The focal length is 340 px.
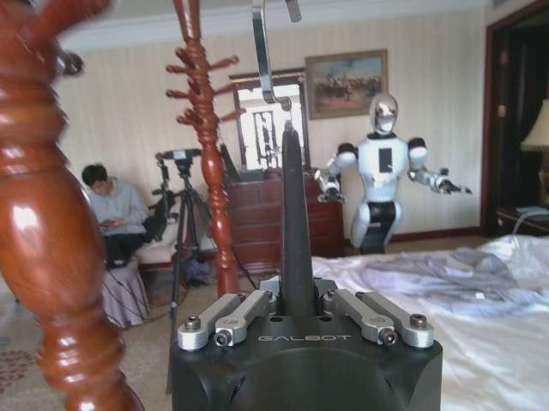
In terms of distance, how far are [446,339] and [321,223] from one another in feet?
7.272

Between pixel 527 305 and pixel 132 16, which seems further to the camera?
pixel 132 16

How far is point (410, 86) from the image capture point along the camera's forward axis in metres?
3.371

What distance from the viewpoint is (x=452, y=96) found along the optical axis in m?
3.386

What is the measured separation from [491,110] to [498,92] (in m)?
0.166

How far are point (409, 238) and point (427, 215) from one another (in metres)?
0.315

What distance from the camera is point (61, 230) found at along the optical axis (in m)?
0.282

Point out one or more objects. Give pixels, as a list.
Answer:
- black clothes hanger [296,205]

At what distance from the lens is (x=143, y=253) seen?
116.78 inches

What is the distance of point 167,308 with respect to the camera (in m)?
2.705

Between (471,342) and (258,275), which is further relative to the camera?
(258,275)

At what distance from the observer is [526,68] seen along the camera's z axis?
3132mm

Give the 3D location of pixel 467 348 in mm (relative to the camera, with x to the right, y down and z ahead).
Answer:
(552, 398, 966)

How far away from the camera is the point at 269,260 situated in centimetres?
328.1

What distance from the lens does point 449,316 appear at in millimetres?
1139

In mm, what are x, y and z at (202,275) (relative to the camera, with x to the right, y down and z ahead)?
(-709, 624, 3239)

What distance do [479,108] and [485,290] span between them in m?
2.891
